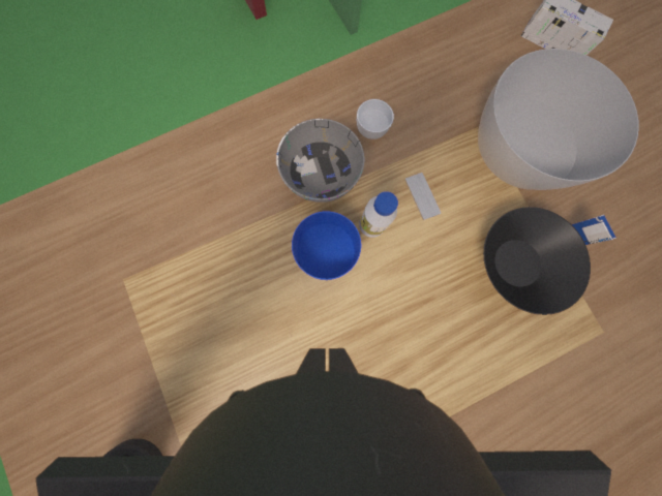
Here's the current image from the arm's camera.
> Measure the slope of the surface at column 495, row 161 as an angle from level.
74 deg
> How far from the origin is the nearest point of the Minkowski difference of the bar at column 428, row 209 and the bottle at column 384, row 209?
6.0 cm
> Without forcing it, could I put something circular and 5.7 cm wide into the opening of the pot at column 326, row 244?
Yes
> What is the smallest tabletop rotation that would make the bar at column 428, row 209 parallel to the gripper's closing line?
69 deg
